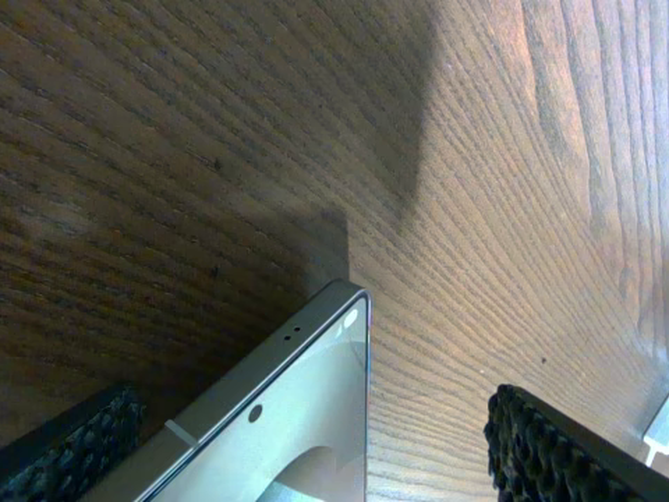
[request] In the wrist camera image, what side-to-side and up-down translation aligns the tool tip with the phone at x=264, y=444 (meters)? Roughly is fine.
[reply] 0.01 meters to the left and 0.00 meters down.
